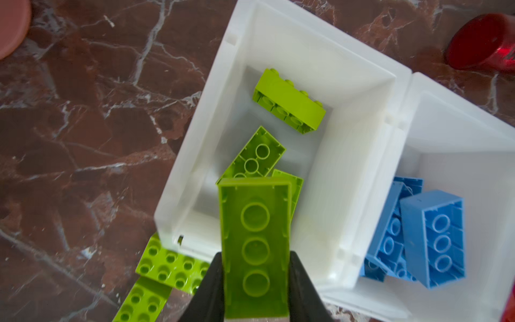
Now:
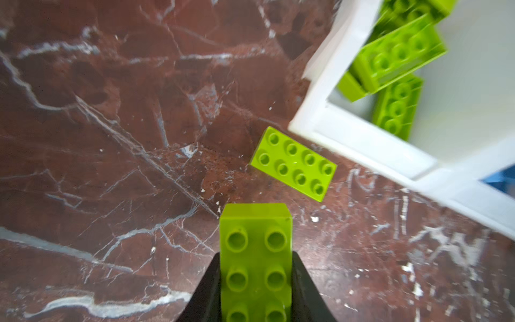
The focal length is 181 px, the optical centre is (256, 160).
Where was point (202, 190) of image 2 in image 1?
[102, 285]
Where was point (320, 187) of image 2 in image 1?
hidden
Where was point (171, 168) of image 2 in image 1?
[73, 269]
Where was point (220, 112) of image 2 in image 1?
[116, 216]
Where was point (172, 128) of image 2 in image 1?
[71, 234]
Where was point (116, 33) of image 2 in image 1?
[14, 154]
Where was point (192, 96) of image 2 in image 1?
[89, 204]
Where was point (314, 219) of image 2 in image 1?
hidden
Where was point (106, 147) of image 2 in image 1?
[11, 256]
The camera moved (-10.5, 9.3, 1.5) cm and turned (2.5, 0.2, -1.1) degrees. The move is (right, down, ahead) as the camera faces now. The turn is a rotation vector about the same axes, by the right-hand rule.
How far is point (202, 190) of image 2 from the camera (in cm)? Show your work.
In image 1: (102, 285)
Lens distortion: small, but non-square pixels can throw off triangulation
Depth by eye ≈ 15.1 cm
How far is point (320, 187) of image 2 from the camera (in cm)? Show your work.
In image 1: hidden, so can't triangulate
Depth by eye ≈ 14.3 cm
